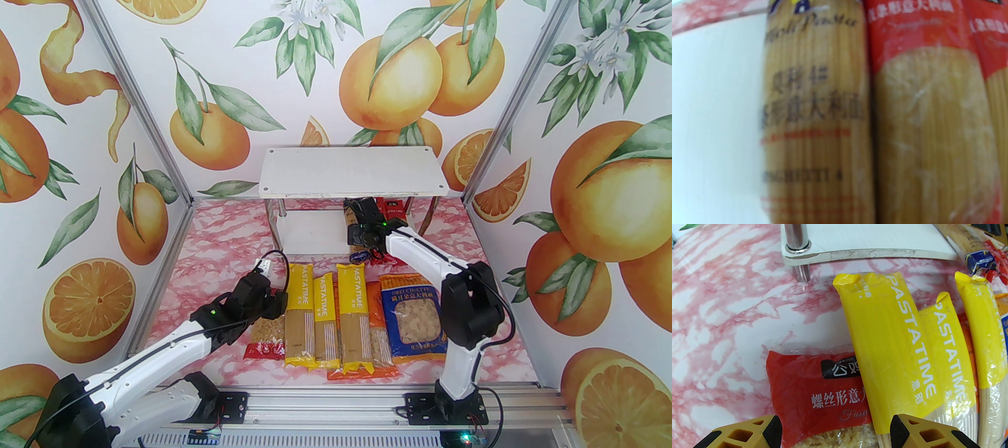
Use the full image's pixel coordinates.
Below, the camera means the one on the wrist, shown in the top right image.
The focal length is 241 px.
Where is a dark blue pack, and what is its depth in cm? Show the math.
Position in the image: (815, 102)
Edge pixels: (762, 146), (871, 141)
Span in the image = sqrt((871 - 762)^2 + (146 - 141)^2) = 109 px
True span: about 6.0 cm
Depth = focal length * true span / span in the image = 241 * 6.0 / 109 = 13.3 cm
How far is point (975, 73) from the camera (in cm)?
12.3
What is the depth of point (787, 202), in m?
0.115
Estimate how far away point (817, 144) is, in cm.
11.8
